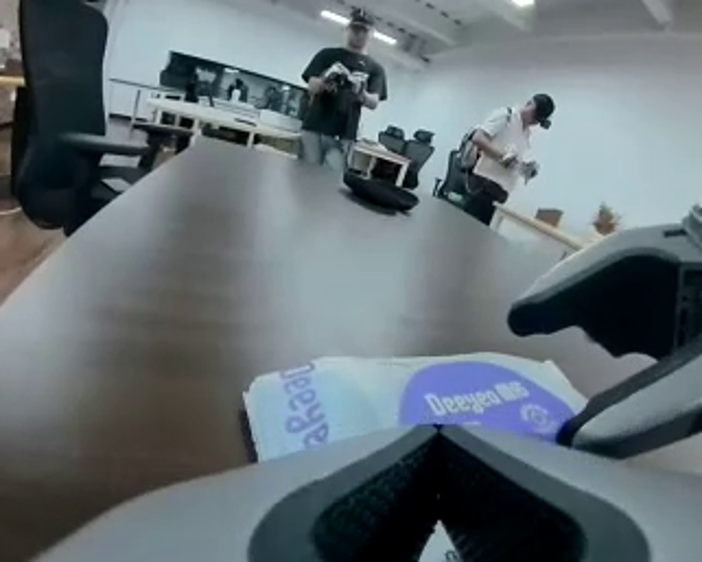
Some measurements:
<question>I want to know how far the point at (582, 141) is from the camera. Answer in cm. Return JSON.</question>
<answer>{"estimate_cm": 228.7}</answer>
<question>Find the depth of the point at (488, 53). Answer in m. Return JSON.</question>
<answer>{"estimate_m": 3.375}</answer>
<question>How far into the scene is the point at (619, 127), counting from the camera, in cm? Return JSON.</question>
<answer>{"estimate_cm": 194.5}</answer>
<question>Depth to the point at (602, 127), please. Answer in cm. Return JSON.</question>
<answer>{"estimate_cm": 209.6}</answer>
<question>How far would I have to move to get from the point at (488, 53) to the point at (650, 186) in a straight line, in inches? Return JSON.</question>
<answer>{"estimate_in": 110.3}</answer>
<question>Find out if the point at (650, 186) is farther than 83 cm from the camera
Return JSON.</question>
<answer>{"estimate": true}</answer>
